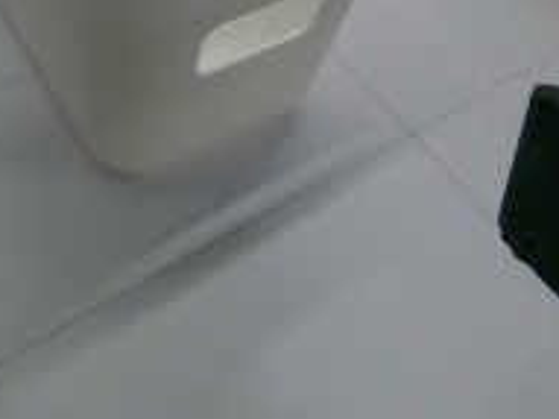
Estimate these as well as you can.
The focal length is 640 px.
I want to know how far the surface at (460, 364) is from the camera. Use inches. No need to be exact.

8 in

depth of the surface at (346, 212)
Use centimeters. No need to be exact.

22 cm

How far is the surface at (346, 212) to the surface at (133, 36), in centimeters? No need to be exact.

11 cm

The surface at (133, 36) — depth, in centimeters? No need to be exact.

14 cm

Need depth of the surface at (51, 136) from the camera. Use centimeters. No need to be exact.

21 cm

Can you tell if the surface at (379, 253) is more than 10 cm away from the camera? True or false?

true

